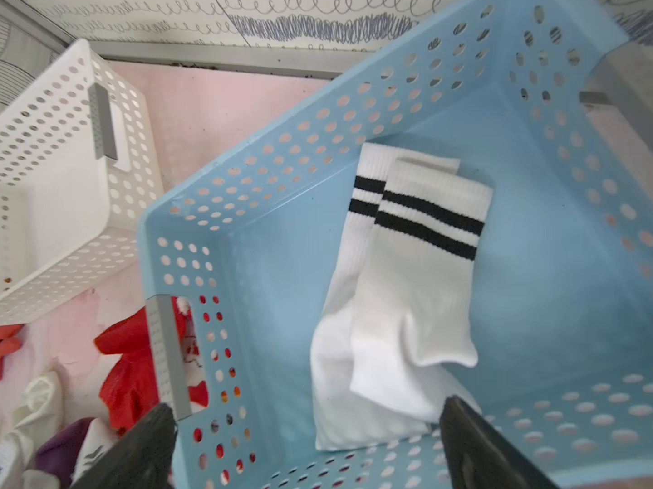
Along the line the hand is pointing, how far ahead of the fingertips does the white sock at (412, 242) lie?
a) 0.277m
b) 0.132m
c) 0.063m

b)

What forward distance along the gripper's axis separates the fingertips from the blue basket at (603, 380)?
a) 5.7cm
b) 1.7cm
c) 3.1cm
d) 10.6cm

a)

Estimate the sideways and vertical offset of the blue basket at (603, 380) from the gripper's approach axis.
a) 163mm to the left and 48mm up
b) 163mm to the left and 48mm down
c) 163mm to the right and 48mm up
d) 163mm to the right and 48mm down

d)

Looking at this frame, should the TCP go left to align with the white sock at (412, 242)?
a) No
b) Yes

a)

